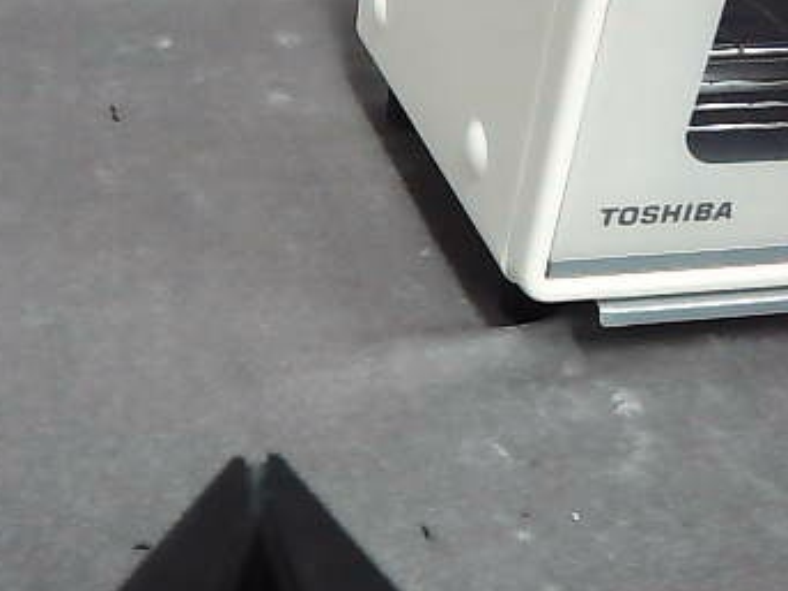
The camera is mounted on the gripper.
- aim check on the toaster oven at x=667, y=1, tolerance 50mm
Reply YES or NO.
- NO
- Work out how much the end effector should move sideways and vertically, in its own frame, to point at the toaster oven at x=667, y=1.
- In the gripper's own frame, pointing the fingers straight at the toaster oven at x=667, y=1 calls for a shift of 102mm right and 33mm up.
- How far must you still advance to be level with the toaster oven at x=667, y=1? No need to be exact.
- Along where the gripper points, the separation between its tips and the toaster oven at x=667, y=1 is 164mm.
